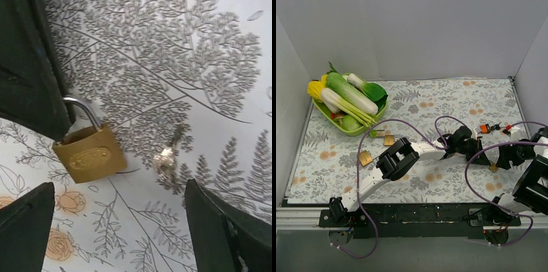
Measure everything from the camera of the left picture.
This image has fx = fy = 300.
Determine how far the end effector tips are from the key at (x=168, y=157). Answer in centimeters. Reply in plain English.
The fingertips are 4.8 centimetres from the key at (x=168, y=157).

